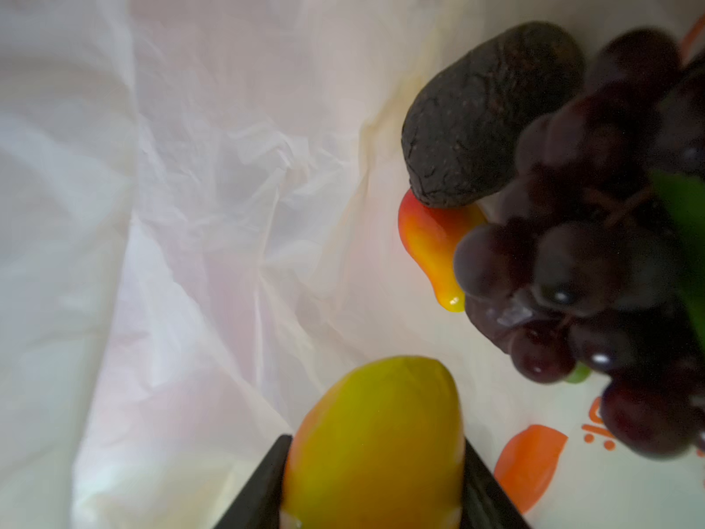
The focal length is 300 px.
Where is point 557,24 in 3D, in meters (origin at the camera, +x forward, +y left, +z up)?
(0.112, -0.077, 0.084)

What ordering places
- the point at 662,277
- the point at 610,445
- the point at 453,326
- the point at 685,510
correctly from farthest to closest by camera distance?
the point at 453,326 → the point at 610,445 → the point at 685,510 → the point at 662,277

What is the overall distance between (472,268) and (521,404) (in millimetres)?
126

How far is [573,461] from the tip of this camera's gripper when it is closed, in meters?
0.11

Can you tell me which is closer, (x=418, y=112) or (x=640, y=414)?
(x=640, y=414)

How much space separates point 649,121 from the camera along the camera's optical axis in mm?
58

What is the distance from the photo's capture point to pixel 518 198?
7.4 centimetres

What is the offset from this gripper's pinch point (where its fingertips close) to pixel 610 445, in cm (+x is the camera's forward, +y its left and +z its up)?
(2.7, -10.8, -1.8)

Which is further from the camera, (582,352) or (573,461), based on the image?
(573,461)

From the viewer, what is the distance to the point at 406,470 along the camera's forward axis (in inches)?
2.57

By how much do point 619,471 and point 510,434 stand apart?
0.05 metres

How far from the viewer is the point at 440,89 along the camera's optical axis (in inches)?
4.72

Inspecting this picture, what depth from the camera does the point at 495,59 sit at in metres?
0.10

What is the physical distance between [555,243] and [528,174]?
0.02 metres

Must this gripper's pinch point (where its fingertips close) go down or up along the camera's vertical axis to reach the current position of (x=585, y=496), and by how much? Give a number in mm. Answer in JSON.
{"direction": "down", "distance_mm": 35}

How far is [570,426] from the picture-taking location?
0.442 ft

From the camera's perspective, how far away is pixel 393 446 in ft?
0.22

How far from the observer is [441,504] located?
0.213 feet

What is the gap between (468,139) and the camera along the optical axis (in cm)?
11.3

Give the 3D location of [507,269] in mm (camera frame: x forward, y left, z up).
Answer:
(71, -39, -1)

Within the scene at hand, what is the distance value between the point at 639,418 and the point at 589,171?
5.8cm

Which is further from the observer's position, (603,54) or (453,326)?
(453,326)

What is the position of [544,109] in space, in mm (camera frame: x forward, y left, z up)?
(100, -66, 50)

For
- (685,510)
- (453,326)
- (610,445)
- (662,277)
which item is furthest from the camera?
(453,326)

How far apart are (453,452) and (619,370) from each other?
48 millimetres

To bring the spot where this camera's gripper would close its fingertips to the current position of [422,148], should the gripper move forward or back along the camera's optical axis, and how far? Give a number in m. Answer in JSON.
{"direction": "forward", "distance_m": 0.039}

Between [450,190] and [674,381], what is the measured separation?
0.09 metres
